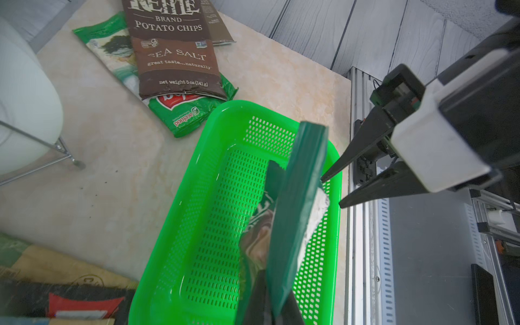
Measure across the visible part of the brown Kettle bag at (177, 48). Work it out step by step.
True size ≈ 16.5 cm
Opposite edges: (135, 57), (212, 42)
Size in pixels = sqrt((212 - 135)^2 + (57 - 42)^2) = 78 px
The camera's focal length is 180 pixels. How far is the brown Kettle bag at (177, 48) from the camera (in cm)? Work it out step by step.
Distance from the camera = focal length * true size / size in pixels = 180 * 16.5 / 78 = 38.1 cm
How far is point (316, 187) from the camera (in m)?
0.068
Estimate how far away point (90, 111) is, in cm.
32.8
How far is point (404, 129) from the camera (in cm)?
8.1
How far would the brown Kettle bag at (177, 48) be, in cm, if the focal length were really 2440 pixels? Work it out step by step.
Distance from the camera = focal length * true size / size in pixels = 2440 * 16.5 / 78 = 516.2 cm
